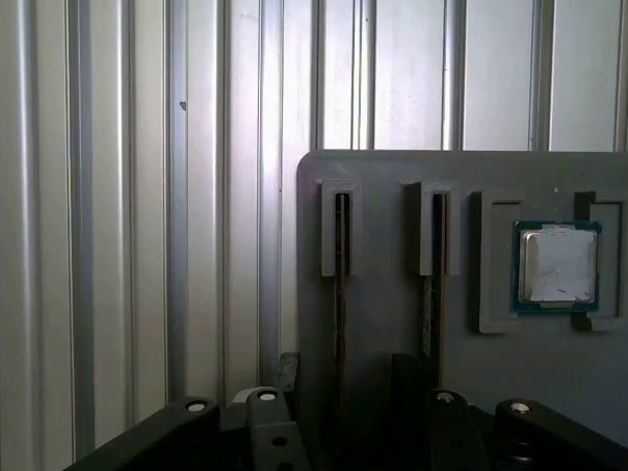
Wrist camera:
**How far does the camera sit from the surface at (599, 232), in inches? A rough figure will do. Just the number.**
6

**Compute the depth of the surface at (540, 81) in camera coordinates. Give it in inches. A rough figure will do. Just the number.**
7

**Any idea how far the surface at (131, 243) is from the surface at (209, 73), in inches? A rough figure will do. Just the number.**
3

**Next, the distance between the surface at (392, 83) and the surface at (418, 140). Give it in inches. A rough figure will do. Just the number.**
1

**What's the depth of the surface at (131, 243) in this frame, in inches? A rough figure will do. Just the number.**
7

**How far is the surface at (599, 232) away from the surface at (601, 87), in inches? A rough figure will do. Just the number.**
3

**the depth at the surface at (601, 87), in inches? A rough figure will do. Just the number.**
7

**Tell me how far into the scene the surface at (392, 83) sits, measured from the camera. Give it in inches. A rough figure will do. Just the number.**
7

